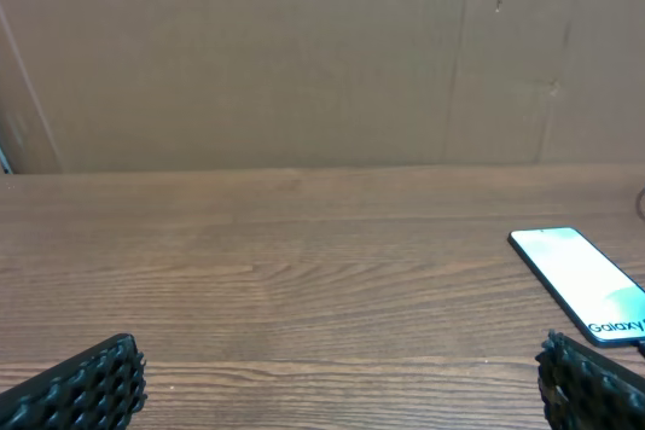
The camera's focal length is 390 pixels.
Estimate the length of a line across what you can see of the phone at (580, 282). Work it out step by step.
Real size ≈ 15.1 cm
Endpoints: (522, 230), (644, 340)
Apparent size = √((644 − 522)² + (340 − 230)²) = 164 px
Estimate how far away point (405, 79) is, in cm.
55.2
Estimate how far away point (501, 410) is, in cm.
26.0
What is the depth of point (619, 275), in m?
0.357
